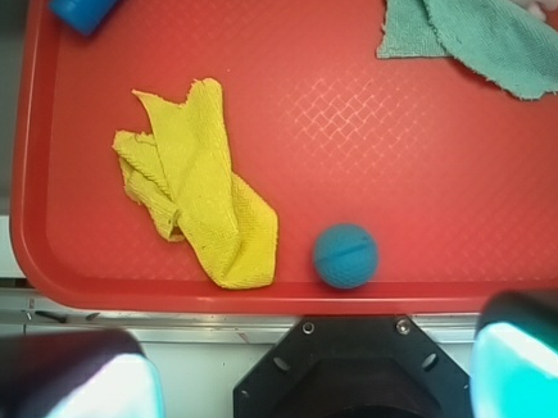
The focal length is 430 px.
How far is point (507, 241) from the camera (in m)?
0.286
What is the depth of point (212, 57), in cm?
28.9
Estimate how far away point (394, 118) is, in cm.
29.0
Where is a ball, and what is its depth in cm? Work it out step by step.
Position in the image: (345, 251)
Opposite edges: (313, 257), (377, 257)
Size in pixels = 377 - 313 = 64 px
Actual size: about 3.9 cm
Depth = focal length * actual size / size in pixels = 430 * 3.9 / 64 = 26.2 cm
